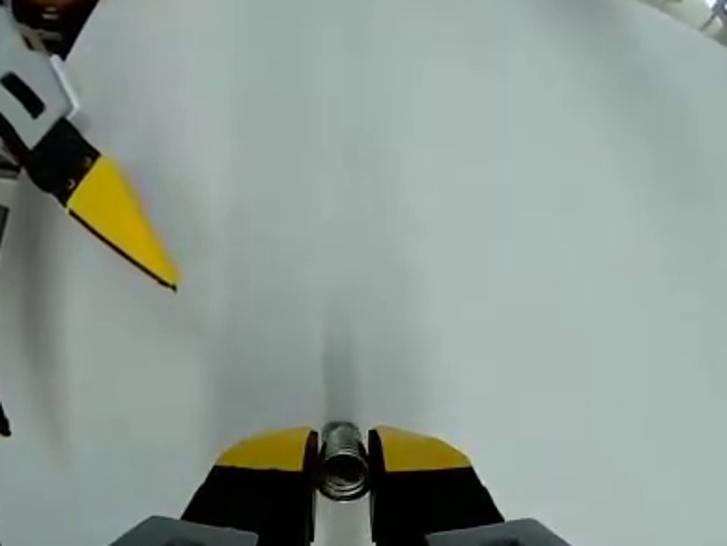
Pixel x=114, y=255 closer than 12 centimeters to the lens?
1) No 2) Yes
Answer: 1)
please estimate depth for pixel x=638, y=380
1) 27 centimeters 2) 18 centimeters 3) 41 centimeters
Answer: 2)
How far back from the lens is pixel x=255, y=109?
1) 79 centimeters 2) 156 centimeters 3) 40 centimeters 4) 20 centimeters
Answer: 4)
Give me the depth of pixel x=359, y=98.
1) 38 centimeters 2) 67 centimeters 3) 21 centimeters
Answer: 3)
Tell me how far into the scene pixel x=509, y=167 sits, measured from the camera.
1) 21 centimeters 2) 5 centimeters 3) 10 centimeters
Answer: 1)
